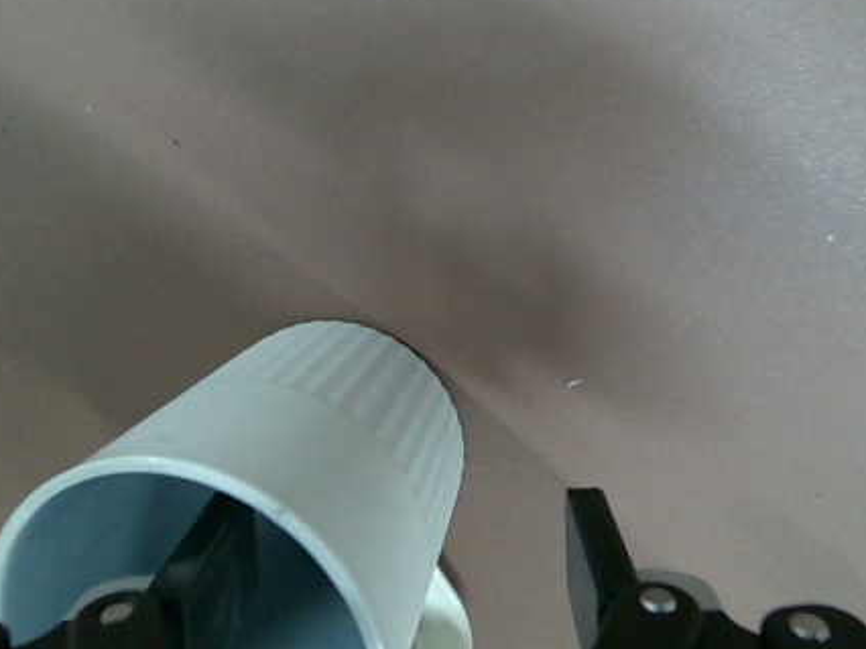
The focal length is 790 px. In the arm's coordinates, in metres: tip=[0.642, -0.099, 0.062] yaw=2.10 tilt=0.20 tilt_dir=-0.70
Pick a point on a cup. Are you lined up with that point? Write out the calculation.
Cup: pixel (324, 428)
Spot straight below the gripper: (410, 519)
Gap right in the image ~ -0.018 m
Gap up in the image ~ 0.020 m
Image right, in the arm's axes = (cos(yaw), sin(yaw)) = (cos(2.10), sin(2.10)) = (-0.505, 0.863)
Image up, in the arm's axes = (-sin(yaw), cos(yaw)) = (-0.863, -0.505)
Move = gap right * image right + gap up * image up = -0.018 * (-0.505, 0.863) + 0.020 * (-0.863, -0.505) = (-0.008, -0.026) m
New position = tip + move = (0.642, -0.099) + (-0.008, -0.026) = (0.634, -0.125) m
Length of the move = sqrt((-0.008)**2 + (-0.026)**2) = 0.027 m
Lined up (within 0.02 m)? 0.027 >= 0.02, so no
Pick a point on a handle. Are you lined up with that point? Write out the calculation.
Handle: pixel (442, 647)
Spot straight below the gripper: (410, 519)
Gap right in the image ~ -0.007 m, after correcting for the viewing angle (in raw pixels, the point is right of the landing spot)
Gap up in the image ~ -0.077 m
Image right, in the arm's axes = (cos(yaw), sin(yaw)) = (cos(2.10), sin(2.10)) = (-0.505, 0.863)
Image up, in the arm's axes = (-sin(yaw), cos(yaw)) = (-0.863, -0.505)
Move = gap right * image right + gap up * image up = -0.007 * (-0.505, 0.863) + (-0.077) * (-0.863, -0.505) = (0.070, 0.033) m
New position = tip + move = (0.642, -0.099) + (0.070, 0.033) = (0.712, -0.066) m
Length of the move = sqrt(0.070**2 + 0.033**2) = 0.077 m
Lined up (within 0.02 m)? 0.077 >= 0.02, so no
